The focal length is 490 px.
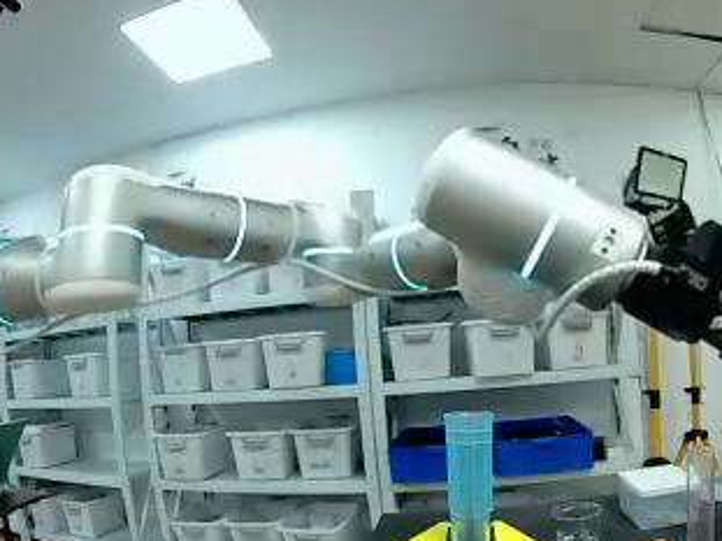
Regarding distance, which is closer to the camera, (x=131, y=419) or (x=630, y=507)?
(x=630, y=507)

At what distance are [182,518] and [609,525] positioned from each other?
233.7 cm

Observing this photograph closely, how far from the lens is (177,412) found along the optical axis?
2.74 meters

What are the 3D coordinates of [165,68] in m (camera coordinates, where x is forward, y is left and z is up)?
(2.340, 1.089, 1.098)

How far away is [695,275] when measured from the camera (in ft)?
1.11

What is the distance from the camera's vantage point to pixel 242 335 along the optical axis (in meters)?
2.68

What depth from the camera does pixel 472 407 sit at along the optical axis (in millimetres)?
2427

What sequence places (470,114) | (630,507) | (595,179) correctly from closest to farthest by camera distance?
(630,507) → (595,179) → (470,114)

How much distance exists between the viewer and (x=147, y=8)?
6.256 ft

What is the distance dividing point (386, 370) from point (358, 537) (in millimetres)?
836

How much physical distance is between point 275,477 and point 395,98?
86.07 inches

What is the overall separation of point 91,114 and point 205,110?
0.79 m

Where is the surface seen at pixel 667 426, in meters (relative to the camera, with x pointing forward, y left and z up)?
(2.090, -1.579, -0.784)

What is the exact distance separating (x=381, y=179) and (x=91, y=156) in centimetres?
227.6

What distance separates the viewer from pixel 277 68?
2.56m

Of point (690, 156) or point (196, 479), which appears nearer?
point (196, 479)

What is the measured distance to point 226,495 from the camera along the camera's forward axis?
2542mm

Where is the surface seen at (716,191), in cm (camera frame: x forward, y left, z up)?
(229.9, -201.7, 55.5)

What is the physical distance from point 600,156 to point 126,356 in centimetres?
300.2

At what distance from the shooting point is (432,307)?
7.981ft

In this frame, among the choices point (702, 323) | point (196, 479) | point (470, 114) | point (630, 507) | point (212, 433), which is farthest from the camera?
point (470, 114)

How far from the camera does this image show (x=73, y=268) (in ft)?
1.74
